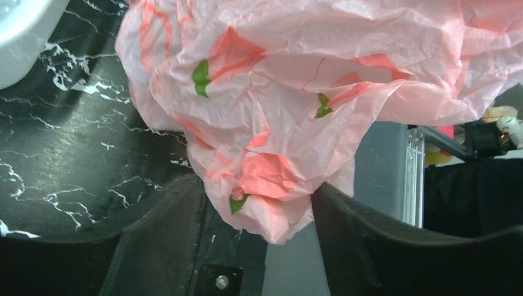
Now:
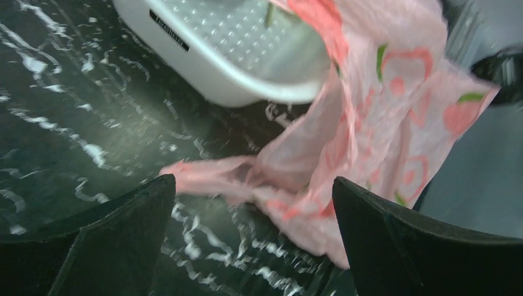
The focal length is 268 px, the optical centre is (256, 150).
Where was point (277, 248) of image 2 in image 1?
hidden
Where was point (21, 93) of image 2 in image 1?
out of view
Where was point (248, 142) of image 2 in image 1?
[43, 122]
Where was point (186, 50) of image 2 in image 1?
out of view
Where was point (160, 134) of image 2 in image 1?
out of view
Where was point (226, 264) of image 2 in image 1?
hidden
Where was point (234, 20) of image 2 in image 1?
out of view
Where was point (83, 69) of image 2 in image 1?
out of view
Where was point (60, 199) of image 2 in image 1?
out of view
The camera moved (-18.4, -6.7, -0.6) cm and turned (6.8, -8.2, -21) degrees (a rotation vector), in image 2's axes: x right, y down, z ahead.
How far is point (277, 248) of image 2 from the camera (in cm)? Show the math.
Same point in image 1: hidden, so can't triangulate
Depth by eye ≈ 37.9 cm
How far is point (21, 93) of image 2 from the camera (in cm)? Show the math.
Same point in image 1: out of view, so can't triangulate
Depth by eye ≈ 27.2 cm
